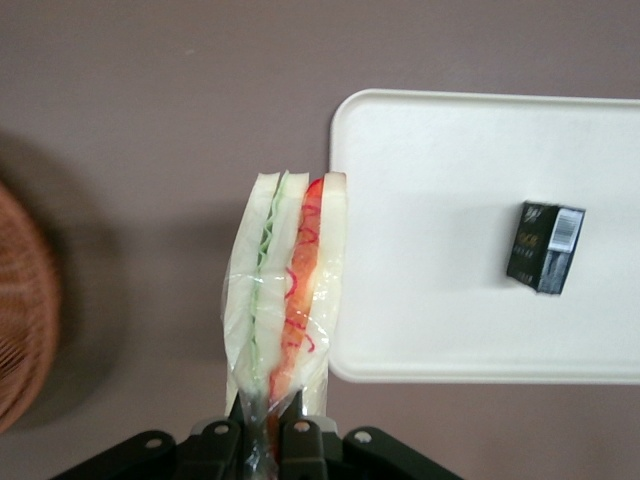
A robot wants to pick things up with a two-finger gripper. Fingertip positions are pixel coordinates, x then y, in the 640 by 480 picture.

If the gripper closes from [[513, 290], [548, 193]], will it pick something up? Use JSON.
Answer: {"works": true}

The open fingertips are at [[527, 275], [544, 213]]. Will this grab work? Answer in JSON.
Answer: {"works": false, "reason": "too_narrow"}

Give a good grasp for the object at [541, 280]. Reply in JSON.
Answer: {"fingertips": [[524, 291], [547, 196]]}

